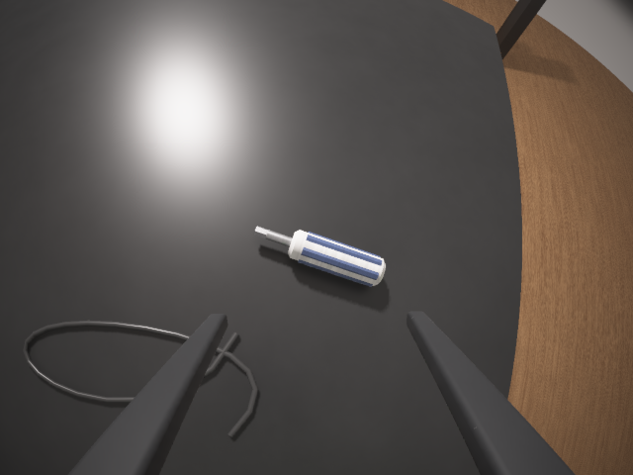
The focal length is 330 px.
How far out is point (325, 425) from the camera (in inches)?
8.83

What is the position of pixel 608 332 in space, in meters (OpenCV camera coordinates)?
(1.761, 0.569, 1.367)

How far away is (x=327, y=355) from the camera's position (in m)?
0.24

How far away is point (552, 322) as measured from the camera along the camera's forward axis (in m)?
1.31

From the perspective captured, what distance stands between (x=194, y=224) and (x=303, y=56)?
247 mm

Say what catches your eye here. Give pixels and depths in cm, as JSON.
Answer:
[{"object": "screwdriver", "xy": [329, 255], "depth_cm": 24.9}]

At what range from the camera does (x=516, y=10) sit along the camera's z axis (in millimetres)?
1636

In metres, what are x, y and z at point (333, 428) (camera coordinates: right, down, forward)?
(0.013, 0.148, 0.224)

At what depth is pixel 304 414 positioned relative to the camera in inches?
8.85

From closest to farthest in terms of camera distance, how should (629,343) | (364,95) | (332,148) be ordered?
1. (332,148)
2. (364,95)
3. (629,343)

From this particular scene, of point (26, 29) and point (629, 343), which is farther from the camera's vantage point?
point (629, 343)

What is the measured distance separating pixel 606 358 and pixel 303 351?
2109 millimetres

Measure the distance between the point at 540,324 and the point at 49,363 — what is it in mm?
1736

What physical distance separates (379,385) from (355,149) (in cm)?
22.1

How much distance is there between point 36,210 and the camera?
23.7 cm

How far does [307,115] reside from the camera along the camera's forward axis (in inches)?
12.82

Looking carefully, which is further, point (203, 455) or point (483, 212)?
point (483, 212)

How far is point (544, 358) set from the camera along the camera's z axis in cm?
123.5
